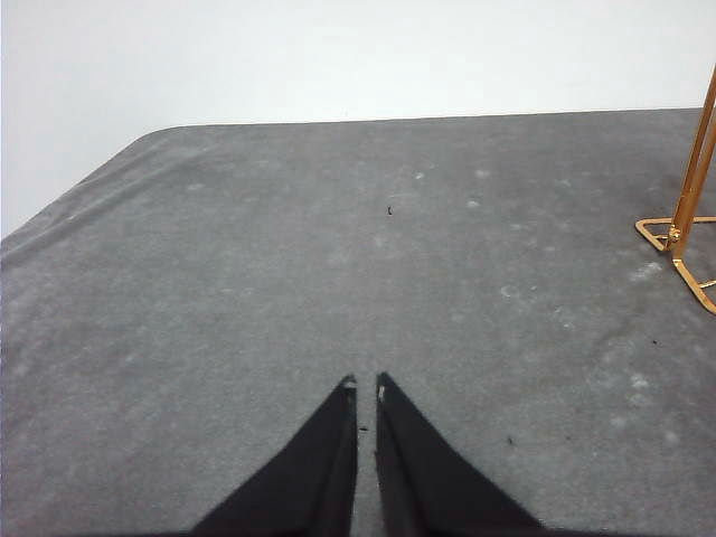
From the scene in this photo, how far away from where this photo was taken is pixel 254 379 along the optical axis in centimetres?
29.6

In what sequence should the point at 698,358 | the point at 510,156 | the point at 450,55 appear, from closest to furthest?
the point at 698,358 → the point at 510,156 → the point at 450,55

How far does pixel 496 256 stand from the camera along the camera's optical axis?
0.391 meters

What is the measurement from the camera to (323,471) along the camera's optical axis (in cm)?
8.2

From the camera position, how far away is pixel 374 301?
0.353 metres

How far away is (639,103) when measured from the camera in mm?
674

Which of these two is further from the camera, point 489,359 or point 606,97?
point 606,97

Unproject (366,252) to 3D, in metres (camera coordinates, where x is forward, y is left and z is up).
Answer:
(0.409, 0.000, 0.014)

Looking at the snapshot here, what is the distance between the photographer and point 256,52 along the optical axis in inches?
26.20

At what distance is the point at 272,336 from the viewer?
327mm

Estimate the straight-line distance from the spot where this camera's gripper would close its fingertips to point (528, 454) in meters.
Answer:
0.155

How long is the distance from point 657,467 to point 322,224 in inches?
12.10

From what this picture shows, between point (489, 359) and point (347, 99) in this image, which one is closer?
point (489, 359)

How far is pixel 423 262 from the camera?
15.39 inches

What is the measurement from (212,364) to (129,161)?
16.24 inches

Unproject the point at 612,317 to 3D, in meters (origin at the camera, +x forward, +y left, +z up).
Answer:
(0.324, -0.156, -0.030)

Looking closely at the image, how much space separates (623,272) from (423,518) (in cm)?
34.4

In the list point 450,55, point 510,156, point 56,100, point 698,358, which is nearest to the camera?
point 698,358

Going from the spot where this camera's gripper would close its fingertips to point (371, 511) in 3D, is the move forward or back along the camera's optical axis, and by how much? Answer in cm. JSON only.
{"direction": "forward", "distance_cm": 10.1}

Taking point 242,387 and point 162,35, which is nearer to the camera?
point 242,387

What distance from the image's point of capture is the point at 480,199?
0.475 metres

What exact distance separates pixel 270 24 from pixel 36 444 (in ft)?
1.830

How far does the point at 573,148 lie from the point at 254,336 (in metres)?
0.425

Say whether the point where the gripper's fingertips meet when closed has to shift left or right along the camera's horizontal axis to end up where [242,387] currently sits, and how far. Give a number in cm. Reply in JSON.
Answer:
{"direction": "left", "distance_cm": 7.2}

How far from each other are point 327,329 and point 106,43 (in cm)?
57.1

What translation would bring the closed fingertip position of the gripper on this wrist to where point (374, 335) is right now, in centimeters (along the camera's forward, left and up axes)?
(20.0, -0.4, -1.2)

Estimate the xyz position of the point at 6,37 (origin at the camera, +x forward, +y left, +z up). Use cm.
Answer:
(66.7, 47.6, 30.7)
